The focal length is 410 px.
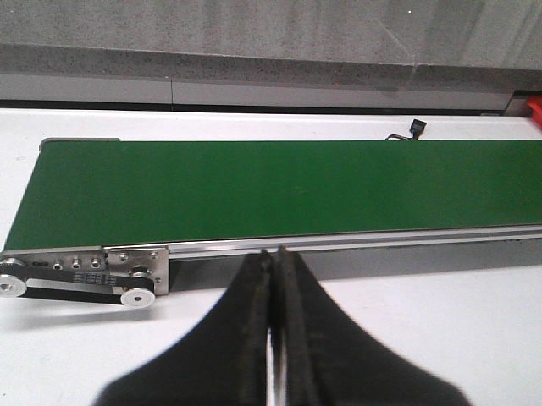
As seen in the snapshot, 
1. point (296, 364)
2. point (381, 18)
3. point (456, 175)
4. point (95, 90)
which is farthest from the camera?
point (381, 18)

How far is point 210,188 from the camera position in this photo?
41.7 centimetres

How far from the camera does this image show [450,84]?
2.248 feet

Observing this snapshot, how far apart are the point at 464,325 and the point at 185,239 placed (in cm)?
28.6

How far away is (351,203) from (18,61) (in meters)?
0.472

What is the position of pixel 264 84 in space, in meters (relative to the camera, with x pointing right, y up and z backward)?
(-0.011, 0.153, -0.634)

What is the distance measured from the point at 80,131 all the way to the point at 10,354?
1.052ft

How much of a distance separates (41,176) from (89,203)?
0.203 ft

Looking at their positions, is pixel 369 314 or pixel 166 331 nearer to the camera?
pixel 166 331

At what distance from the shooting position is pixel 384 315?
0.412 meters

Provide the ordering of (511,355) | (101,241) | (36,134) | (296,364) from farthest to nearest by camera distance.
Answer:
(36,134) → (511,355) → (101,241) → (296,364)

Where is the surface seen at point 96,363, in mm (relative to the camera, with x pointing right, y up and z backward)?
(-144, -147, -343)

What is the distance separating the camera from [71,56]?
1.833ft

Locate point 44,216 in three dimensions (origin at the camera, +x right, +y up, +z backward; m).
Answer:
(-0.198, -0.028, -0.364)

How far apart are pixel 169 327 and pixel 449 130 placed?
55.2cm

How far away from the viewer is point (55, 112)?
602 millimetres

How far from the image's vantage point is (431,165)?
49.0 centimetres

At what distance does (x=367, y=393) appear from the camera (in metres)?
0.056

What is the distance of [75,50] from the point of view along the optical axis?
554 mm

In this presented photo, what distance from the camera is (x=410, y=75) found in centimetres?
66.2

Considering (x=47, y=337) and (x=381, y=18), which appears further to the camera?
(x=381, y=18)

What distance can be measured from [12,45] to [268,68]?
338 millimetres

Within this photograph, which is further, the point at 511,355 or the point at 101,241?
the point at 511,355
